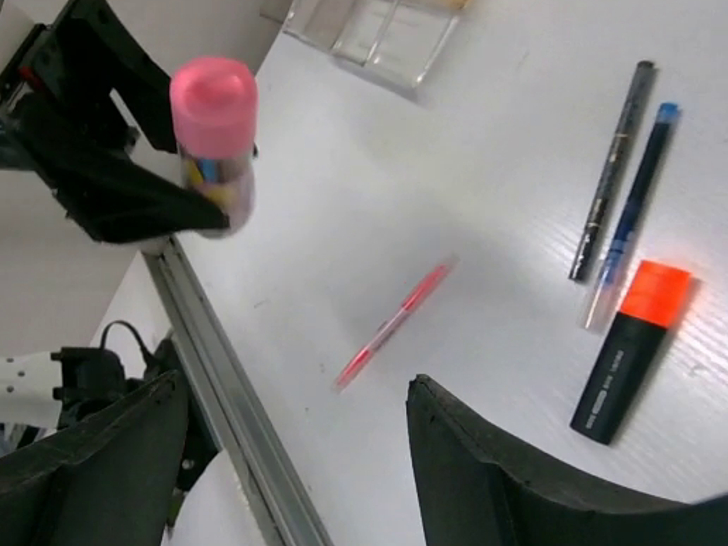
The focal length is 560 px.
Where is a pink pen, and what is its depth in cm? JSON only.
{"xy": [435, 278], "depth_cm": 42.9}
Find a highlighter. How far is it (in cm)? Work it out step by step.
Position in the image: (651, 309)
Opposite edges: (588, 437), (671, 267)
Size in pixels = √((671 - 588)² + (437 - 267)²) = 189 px
Real size ≈ 10.3 cm
Depth = focal length · real size / size in pixels = 560 · 10.3 / 189 = 30.5 cm
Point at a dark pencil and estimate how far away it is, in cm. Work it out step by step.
Position in the image: (641, 83)
Opposite edges: (576, 279), (649, 61)
Size in pixels = √((649 - 576)² + (279 - 61)²) = 230 px
Real size ≈ 14.1 cm
Depth = focal length · real size / size in pixels = 560 · 14.1 / 230 = 34.3 cm
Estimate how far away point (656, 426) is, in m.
0.298
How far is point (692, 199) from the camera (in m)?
0.308
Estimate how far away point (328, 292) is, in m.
0.519
